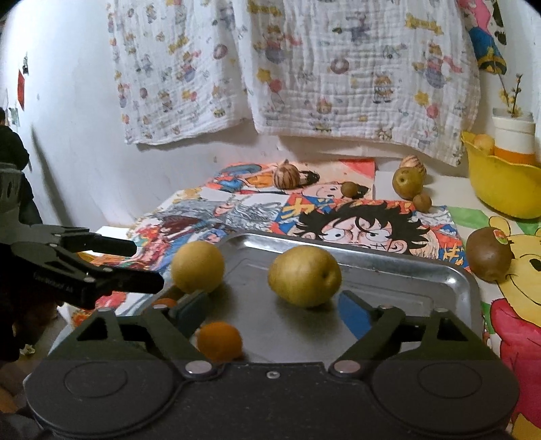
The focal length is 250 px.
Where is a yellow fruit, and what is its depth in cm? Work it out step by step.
Pixel: (305, 275)
Edges: (288, 301), (323, 249)
Size in pixels = √((323 − 288)² + (301 − 249)²) = 63 px
Actual size ≈ 5.4 cm
Depth = focal length × actual size ÷ size in pixels = 250 × 5.4 ÷ 63 = 21.4 cm
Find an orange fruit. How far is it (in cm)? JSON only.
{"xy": [218, 339], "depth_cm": 17.1}
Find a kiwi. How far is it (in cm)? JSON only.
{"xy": [489, 254], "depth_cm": 18.3}
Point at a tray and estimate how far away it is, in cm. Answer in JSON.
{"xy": [277, 330], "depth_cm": 20.9}
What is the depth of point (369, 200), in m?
0.383
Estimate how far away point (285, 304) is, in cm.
23.4
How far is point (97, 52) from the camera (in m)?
0.574
